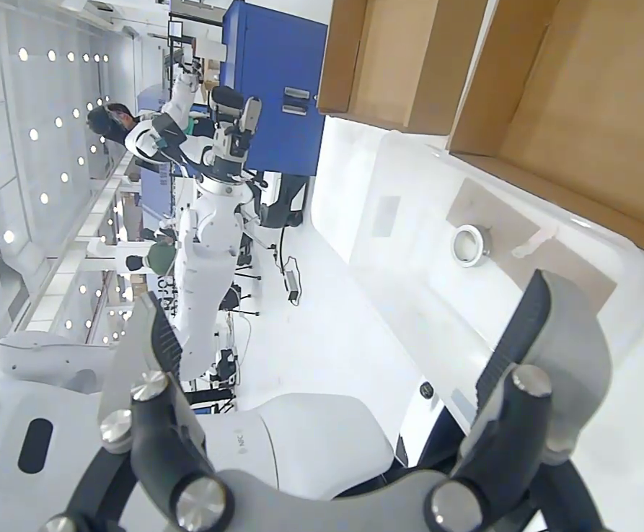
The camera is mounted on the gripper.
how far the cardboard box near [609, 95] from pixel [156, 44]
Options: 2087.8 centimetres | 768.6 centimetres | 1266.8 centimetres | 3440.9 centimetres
768.6 centimetres
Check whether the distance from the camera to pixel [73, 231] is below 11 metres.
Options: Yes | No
Yes
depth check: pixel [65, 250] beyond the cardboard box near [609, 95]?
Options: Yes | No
Yes
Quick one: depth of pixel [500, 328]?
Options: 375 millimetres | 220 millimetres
375 millimetres
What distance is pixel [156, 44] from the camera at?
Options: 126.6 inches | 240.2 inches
240.2 inches
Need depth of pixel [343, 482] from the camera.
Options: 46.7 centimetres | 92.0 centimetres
46.7 centimetres
